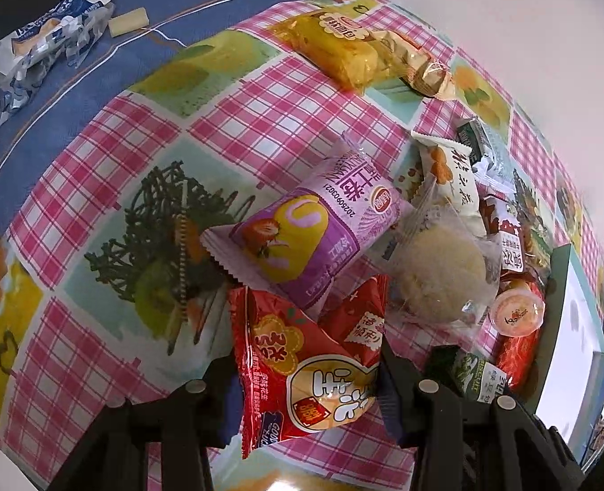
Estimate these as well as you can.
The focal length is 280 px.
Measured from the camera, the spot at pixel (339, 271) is 12 centimetres away.
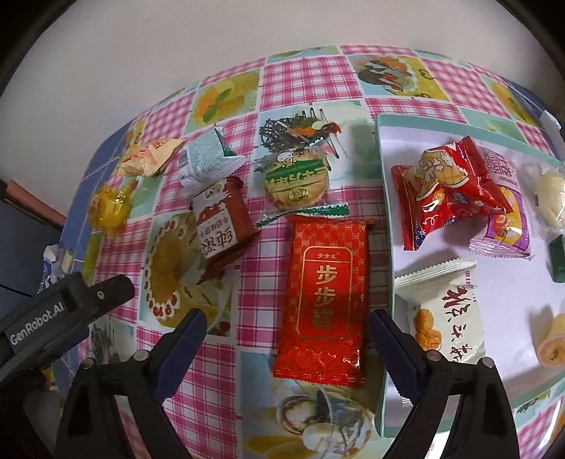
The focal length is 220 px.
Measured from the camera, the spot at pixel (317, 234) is 15 centimetres away.
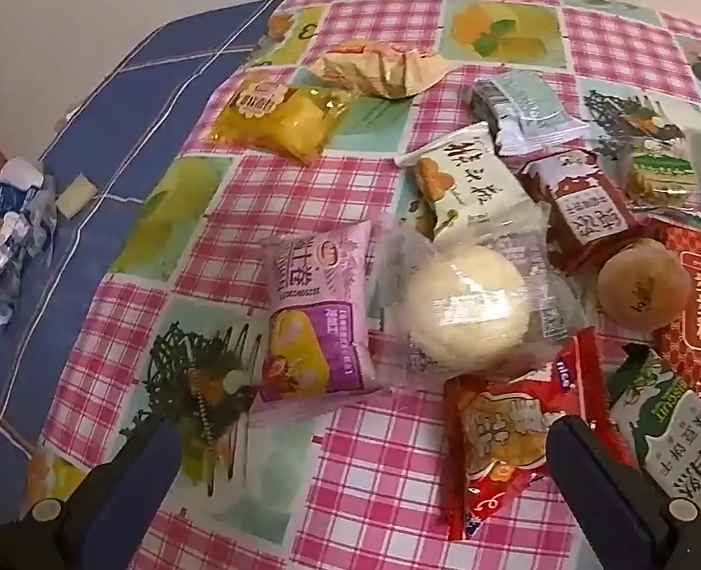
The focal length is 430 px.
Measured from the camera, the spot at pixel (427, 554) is 16 centimetres away.
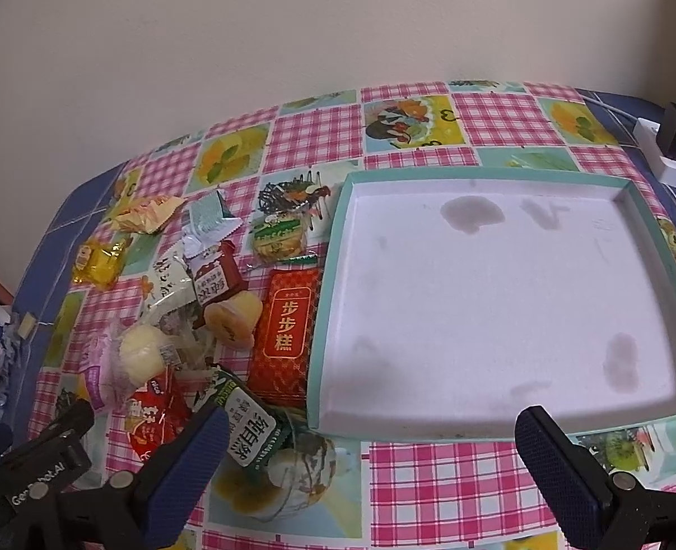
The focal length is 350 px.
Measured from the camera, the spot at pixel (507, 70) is 41 centimetres away.
